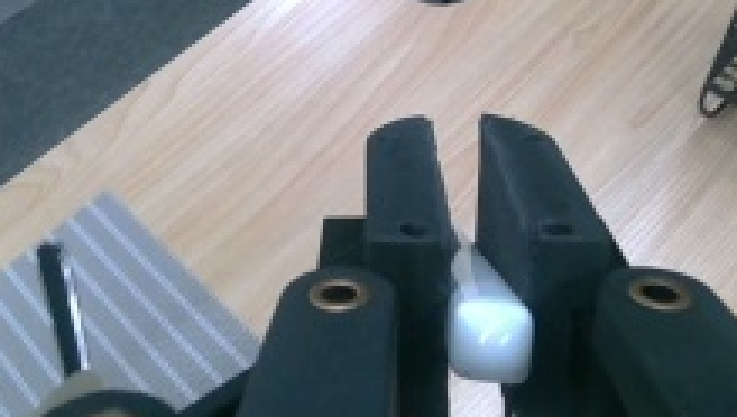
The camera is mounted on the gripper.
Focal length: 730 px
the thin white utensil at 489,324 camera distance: 7.9 cm
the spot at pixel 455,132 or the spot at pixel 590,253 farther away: The spot at pixel 455,132
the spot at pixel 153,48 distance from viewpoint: 129.2 cm
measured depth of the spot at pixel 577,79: 40.6 cm
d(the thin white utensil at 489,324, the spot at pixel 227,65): 38.7 cm
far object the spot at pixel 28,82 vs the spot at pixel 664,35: The spot at pixel 28,82
